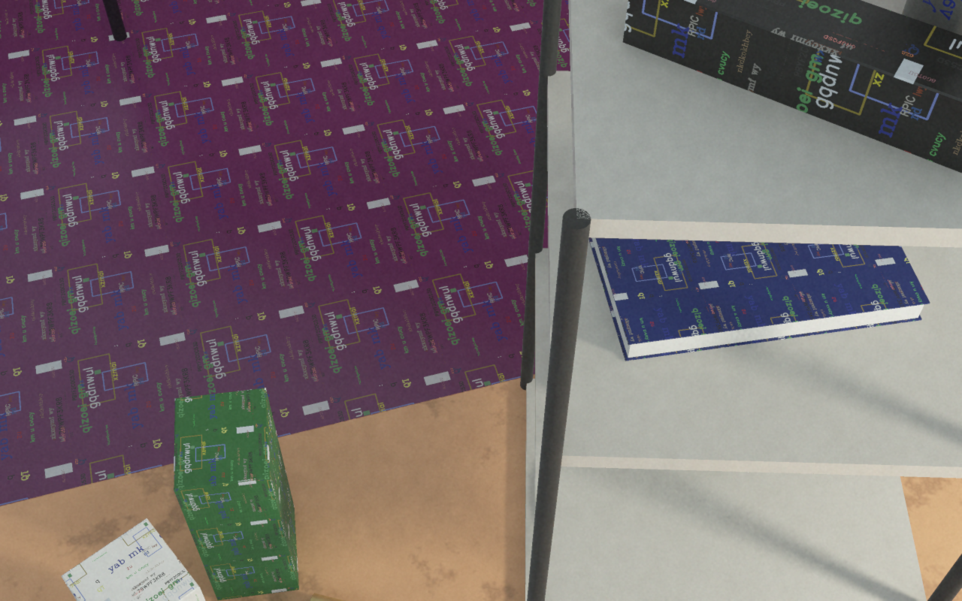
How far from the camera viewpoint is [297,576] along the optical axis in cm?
102.9

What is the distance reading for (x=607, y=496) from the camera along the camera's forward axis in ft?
2.801

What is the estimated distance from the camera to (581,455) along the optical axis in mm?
652

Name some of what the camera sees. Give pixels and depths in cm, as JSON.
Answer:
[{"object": "box", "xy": [236, 493], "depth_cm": 88.3}]

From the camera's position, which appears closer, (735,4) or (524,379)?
(735,4)

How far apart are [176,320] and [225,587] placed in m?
1.107

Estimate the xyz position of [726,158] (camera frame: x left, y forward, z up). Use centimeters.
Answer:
(-10.7, 52.1, 6.2)

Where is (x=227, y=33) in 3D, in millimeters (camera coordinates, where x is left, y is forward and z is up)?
(534, 2511, 562)

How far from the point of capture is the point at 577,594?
0.808 meters

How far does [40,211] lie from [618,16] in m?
1.841

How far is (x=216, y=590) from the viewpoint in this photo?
100.5 centimetres

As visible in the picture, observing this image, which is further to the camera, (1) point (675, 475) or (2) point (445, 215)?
(2) point (445, 215)

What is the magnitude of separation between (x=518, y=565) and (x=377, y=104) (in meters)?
1.495

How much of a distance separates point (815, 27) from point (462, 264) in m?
1.620

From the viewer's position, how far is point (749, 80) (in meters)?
0.542

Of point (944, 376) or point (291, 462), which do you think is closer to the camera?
point (944, 376)

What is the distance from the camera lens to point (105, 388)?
77.12 inches

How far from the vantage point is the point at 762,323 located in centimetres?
68.7
